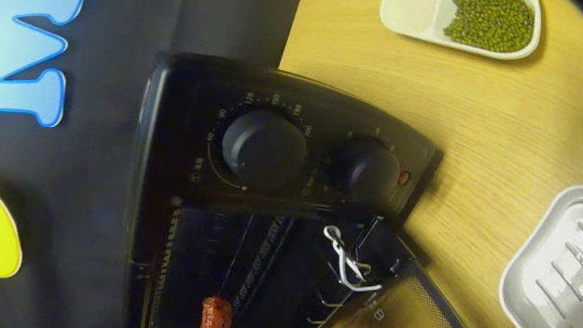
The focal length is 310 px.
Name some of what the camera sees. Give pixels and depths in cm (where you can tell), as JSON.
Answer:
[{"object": "bench", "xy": [506, 137]}, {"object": "electric oven", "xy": [264, 184], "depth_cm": 12.6}]

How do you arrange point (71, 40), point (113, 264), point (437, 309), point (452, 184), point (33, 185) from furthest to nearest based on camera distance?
1. point (113, 264)
2. point (33, 185)
3. point (71, 40)
4. point (452, 184)
5. point (437, 309)

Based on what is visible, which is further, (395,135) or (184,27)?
(184,27)

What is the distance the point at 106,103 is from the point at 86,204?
20.9 cm

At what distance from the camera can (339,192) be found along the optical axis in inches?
6.48

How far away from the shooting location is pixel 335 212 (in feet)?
0.579

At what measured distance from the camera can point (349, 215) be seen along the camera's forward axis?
18.5 cm

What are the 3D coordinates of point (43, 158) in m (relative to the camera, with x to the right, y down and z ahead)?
(-0.405, -0.033, 0.376)

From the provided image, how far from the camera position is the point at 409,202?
219mm

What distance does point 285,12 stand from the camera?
1.311ft

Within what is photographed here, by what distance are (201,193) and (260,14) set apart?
0.374 meters

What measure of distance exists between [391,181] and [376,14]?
8.33 inches

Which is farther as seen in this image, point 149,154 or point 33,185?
point 33,185

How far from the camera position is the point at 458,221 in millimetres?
179

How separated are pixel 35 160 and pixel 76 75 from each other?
18.4 centimetres

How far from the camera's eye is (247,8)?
38.6 centimetres

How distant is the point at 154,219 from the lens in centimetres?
12.9

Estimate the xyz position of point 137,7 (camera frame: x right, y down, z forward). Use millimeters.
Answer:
(-196, -275, 344)
